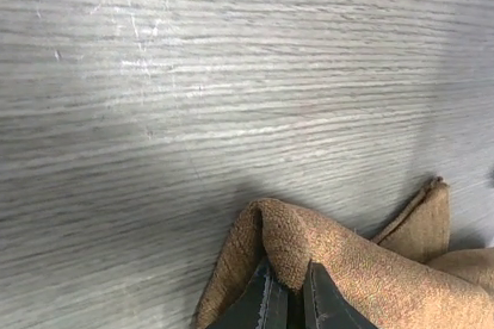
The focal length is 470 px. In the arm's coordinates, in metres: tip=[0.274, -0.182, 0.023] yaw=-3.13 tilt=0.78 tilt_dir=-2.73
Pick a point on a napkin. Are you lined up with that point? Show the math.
Napkin: pixel (397, 281)
Going straight down, the gripper lands at: (265, 248)
Error right in the picture ~ 0.042 m
Error up in the picture ~ -0.023 m
Picture right, in the arm's axes = (cos(yaw), sin(yaw)) = (cos(-3.13), sin(-3.13)) = (-1.000, -0.012)
Picture up, in the arm's axes = (-sin(yaw), cos(yaw)) = (0.012, -1.000)
Move = error right * picture right + error up * picture up = 0.042 * (-1.000, -0.012) + (-0.023) * (0.012, -1.000) = (-0.042, 0.022) m
Target = tip + move = (0.274, -0.182) + (-0.042, 0.022) = (0.232, -0.160) m
Distance to move = sqrt((-0.042)**2 + 0.022**2) = 0.047 m
Lined up (within 0.02 m)? 0.047 >= 0.02, so no
